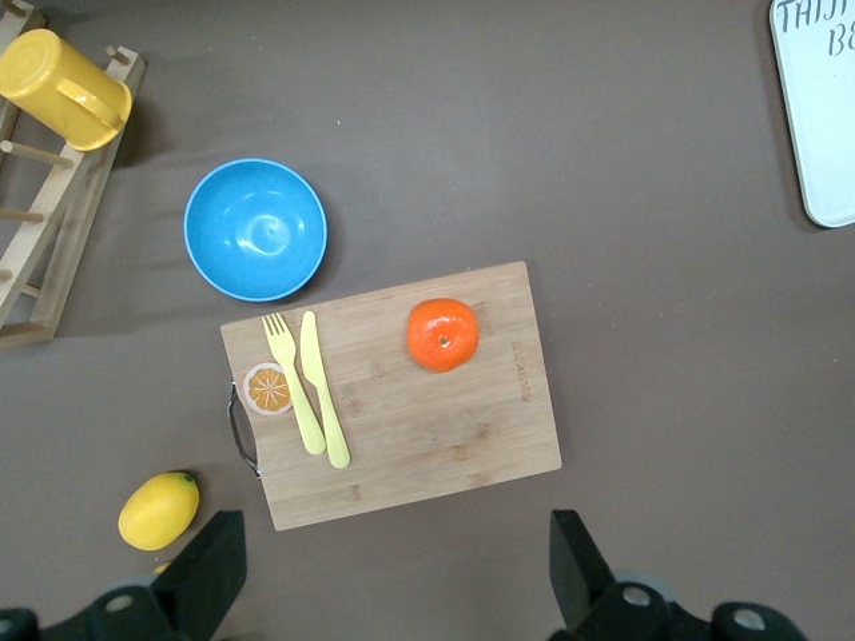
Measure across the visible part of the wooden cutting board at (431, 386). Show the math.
Real size ≈ 32.2 cm
Edges: (251, 426), (542, 363)
Size in the image = √((542 − 251)² + (426 − 363)²) = 298 px
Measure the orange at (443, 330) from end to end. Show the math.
Real size ≈ 7.2 cm
Edges: (443, 298), (443, 371)
Size in the image = 371 − 298 = 73 px
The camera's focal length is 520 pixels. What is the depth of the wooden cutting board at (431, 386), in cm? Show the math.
Depth = focal length × real size / size in the image = 520 × 32.2 / 298 = 56.2 cm
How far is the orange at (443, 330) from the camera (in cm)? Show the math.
Depth = focal length × real size / size in the image = 520 × 7.2 / 73 = 51.3 cm
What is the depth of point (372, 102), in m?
0.537
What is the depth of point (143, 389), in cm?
55.7
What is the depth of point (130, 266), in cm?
54.2
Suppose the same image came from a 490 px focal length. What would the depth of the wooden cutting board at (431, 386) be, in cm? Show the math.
Depth = focal length × real size / size in the image = 490 × 32.2 / 298 = 52.9 cm
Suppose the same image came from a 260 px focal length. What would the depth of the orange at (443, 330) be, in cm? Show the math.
Depth = focal length × real size / size in the image = 260 × 7.2 / 73 = 25.6 cm
